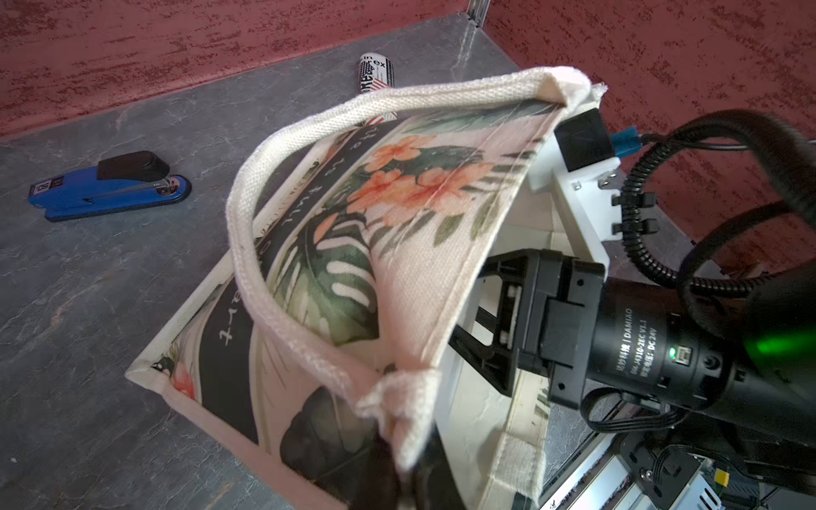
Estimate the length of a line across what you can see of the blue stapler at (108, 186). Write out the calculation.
Actual size: about 6.3 cm
Edge pixels: (104, 159), (113, 212)
Size in pixels = sqrt((113 - 104)^2 + (212 - 159)^2) = 54 px
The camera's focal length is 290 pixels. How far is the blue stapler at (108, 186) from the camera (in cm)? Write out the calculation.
Distance from the camera = focal length * actual size / size in pixels = 290 * 6.3 / 54 = 33.8 cm
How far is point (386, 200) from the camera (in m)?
0.124
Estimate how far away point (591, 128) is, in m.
0.159
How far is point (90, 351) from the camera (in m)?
0.307
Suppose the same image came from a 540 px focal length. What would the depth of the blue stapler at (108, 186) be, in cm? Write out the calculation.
Distance from the camera = focal length * actual size / size in pixels = 540 * 6.3 / 54 = 63.0 cm
